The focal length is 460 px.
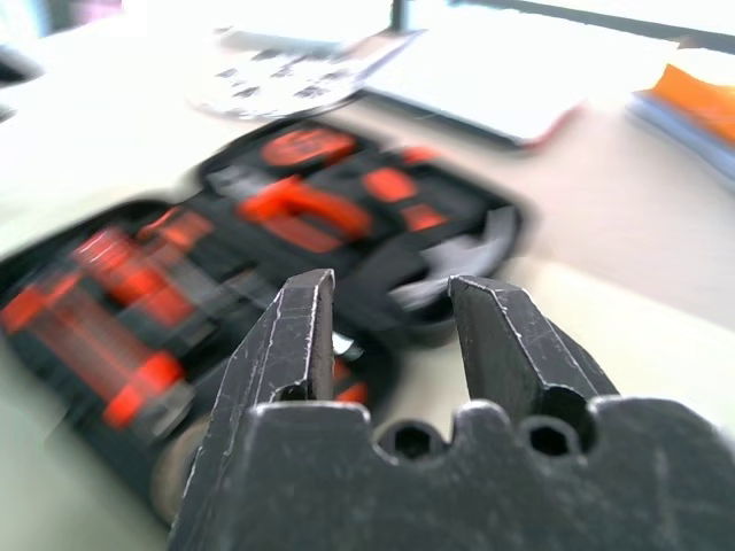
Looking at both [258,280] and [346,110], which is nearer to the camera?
[258,280]

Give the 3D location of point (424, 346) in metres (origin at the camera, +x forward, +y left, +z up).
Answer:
(0.251, -0.033, -0.040)

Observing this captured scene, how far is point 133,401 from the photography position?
21.0 centimetres

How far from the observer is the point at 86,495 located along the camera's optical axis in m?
0.199

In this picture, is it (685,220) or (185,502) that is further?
(685,220)

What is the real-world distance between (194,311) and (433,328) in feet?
0.424

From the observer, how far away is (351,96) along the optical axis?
0.502m

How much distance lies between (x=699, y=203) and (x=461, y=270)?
0.766 feet

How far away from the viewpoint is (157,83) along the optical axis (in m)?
0.522

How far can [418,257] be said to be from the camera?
28.0 centimetres

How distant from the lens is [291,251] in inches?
11.07

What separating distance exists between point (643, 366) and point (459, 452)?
24.6 cm

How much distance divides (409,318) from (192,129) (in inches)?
12.65

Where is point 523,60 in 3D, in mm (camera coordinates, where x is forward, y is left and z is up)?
(494, -172, 230)

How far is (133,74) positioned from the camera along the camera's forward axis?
0.541 m

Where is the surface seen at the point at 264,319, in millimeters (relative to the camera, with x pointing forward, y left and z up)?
(82, 18, -9)

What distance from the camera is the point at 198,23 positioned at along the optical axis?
26.65 inches

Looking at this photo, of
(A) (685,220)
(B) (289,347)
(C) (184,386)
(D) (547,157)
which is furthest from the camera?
(D) (547,157)

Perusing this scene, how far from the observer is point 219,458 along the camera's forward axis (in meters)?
0.064

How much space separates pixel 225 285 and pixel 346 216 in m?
0.089

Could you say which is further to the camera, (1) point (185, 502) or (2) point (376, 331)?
(2) point (376, 331)

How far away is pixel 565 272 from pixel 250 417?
0.935 ft

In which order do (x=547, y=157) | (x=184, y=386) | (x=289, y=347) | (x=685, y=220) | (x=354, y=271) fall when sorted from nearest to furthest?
(x=289, y=347), (x=184, y=386), (x=354, y=271), (x=685, y=220), (x=547, y=157)
